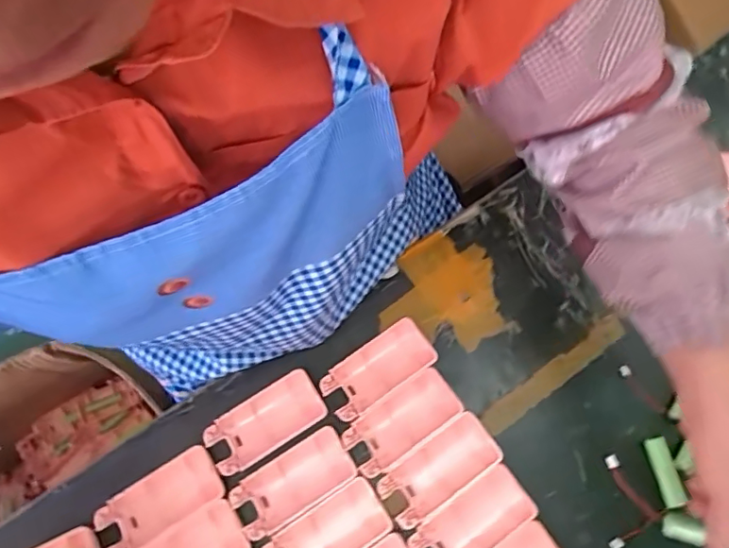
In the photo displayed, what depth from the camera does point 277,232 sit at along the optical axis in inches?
10.37

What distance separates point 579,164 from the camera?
361 mm

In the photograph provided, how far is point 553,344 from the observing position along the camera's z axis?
0.464 meters

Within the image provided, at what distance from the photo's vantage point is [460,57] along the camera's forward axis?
0.875 ft

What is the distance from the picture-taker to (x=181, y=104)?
0.208m

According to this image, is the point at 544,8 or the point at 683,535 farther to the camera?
the point at 683,535

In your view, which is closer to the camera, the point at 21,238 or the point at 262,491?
the point at 21,238

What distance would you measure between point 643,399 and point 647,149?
0.221 meters

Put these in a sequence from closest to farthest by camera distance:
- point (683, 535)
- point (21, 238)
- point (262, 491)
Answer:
1. point (21, 238)
2. point (683, 535)
3. point (262, 491)

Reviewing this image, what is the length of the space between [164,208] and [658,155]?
0.286m

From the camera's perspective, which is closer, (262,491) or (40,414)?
(262,491)

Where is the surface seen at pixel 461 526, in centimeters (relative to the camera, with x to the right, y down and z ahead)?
(7.4, 19.2, 41.5)

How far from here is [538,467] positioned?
43.6cm

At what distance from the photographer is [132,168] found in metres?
0.229

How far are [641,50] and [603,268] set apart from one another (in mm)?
132

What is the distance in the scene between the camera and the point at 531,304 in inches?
18.70

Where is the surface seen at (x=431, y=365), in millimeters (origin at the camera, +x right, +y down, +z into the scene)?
(55, 74, 445)

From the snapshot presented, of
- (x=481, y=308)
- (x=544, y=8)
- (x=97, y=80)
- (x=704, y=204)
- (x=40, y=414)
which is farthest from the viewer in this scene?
(x=40, y=414)

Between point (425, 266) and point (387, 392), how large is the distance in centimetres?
11.8

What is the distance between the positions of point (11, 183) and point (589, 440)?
432 millimetres

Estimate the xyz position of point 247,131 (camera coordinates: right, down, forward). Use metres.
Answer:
(-0.054, -0.065, 0.244)

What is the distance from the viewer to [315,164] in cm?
24.4

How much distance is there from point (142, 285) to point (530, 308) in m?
0.333
